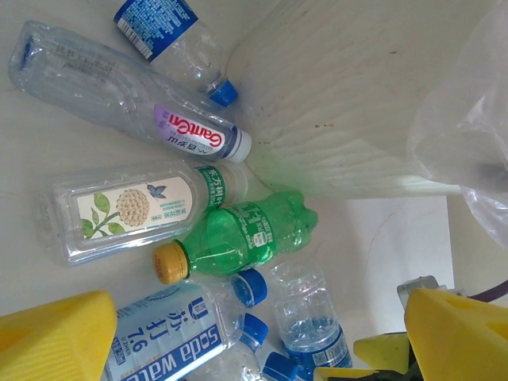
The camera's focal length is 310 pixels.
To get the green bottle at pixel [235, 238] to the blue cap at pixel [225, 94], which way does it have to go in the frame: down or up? Up.
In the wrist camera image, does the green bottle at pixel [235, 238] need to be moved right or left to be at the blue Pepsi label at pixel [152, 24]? Left.
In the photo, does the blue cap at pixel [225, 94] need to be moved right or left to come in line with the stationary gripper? Right.
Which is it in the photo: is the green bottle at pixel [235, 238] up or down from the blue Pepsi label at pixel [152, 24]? Down.
